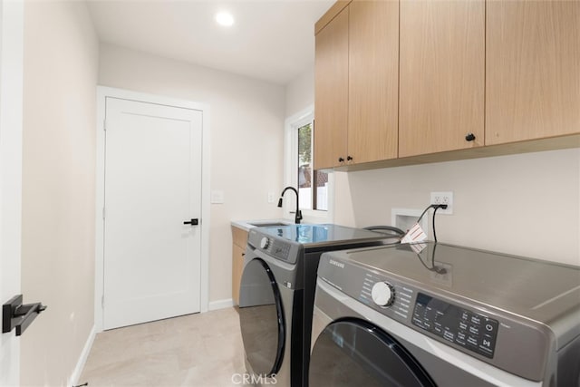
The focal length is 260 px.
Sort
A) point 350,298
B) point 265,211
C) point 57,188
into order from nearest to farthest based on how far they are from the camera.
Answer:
point 350,298 → point 57,188 → point 265,211

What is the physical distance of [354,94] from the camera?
1461 millimetres

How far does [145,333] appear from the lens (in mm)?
2307

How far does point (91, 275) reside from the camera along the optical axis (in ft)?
7.19

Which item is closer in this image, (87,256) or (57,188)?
(57,188)

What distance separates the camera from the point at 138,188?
8.05ft

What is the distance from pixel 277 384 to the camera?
49.4 inches

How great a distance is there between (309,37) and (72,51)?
1669mm

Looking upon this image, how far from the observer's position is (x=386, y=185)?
1697 millimetres

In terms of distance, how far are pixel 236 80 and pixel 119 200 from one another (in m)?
1.72

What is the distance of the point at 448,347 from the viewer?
0.55 meters

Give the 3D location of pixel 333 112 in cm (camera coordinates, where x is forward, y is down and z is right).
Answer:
(164, -50, 27)

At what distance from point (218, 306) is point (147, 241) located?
1005 mm

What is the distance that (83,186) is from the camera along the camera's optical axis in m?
1.89

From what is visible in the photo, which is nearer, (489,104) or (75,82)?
(489,104)

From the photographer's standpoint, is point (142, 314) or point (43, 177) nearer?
point (43, 177)

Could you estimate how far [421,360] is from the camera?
23.4 inches

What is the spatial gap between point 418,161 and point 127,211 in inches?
95.8

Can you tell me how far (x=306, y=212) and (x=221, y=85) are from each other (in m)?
1.65

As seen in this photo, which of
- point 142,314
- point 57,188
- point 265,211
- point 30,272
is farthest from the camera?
point 265,211

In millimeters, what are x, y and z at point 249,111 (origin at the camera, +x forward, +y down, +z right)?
(2979, -936, -458)

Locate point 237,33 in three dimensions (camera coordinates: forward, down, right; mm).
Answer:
(2168, -1318, -431)

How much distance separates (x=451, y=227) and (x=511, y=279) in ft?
2.07
